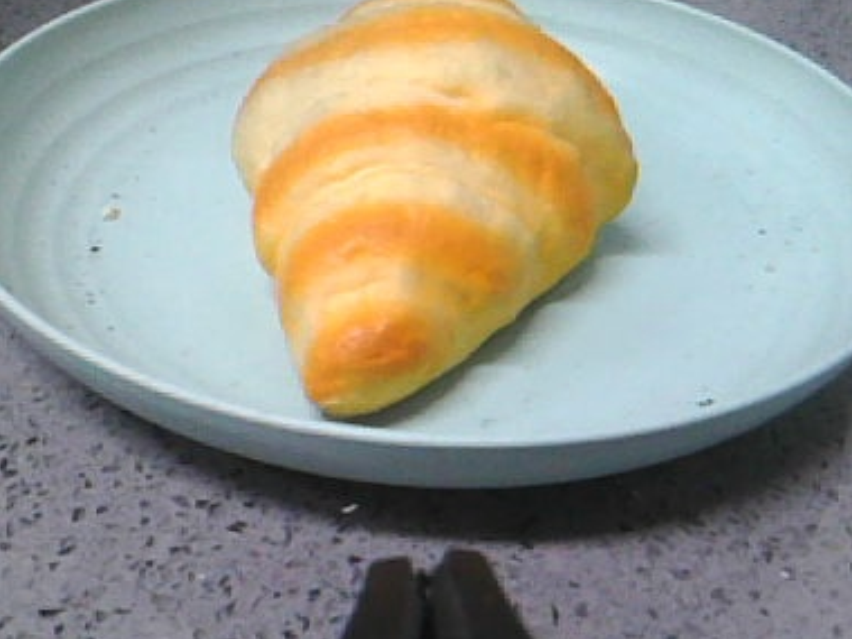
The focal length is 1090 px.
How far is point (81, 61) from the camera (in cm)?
26.7
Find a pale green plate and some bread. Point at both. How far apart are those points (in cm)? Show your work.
Pale green plate: at (763, 308), depth ≈ 22.9 cm
Bread: at (422, 189), depth ≈ 19.6 cm
Gap in the image plane ≈ 7.4 cm
Depth gap = 22.9 − 19.6 = 3.3 cm
Distance = √(gap in the image plane² + depth gap²) = √(7.4² + 3.3²) = 8.1 cm
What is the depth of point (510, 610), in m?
0.100
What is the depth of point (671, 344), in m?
0.220
